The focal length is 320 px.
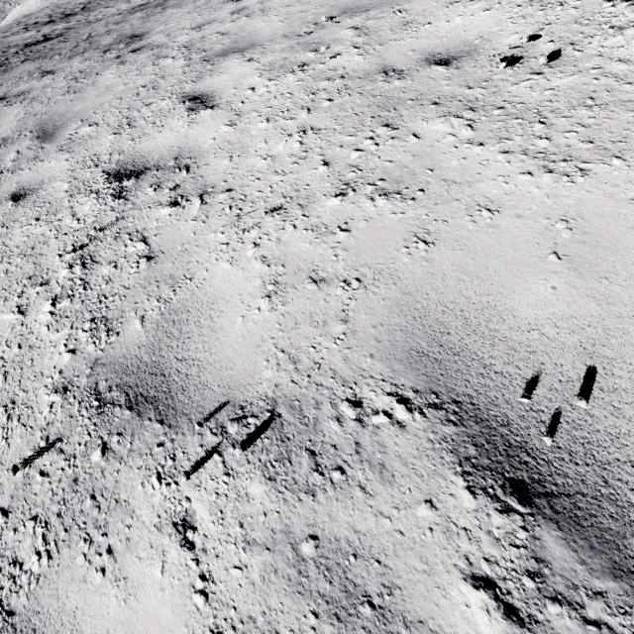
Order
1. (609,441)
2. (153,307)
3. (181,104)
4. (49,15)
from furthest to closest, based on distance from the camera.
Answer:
(49,15)
(181,104)
(153,307)
(609,441)

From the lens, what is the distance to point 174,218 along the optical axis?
2.32 metres

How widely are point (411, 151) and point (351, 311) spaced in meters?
1.20

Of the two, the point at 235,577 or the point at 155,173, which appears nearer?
the point at 235,577

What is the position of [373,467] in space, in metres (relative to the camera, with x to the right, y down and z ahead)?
(0.22, 0.57, 1.20)

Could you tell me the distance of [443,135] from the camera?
2008 mm

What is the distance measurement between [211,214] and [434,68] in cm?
200

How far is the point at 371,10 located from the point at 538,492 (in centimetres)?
409

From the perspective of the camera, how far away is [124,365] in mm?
1772

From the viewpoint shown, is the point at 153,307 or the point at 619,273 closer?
the point at 619,273

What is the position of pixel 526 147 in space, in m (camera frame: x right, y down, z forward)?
(1.19, -0.97, 1.80)

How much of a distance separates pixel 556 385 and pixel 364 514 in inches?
33.7

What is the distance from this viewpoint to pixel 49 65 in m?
6.82

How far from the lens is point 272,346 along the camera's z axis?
1573 mm

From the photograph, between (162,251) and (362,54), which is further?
(362,54)

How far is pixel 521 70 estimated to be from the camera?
84.6 inches

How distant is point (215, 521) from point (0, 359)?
191cm

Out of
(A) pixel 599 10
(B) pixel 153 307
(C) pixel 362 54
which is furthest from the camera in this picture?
(C) pixel 362 54

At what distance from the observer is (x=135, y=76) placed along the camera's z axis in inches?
173

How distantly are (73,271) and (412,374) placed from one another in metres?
2.48

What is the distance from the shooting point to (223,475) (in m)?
1.33

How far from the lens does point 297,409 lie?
138 cm

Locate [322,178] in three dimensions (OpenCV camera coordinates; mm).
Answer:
(36, -910, 2088)
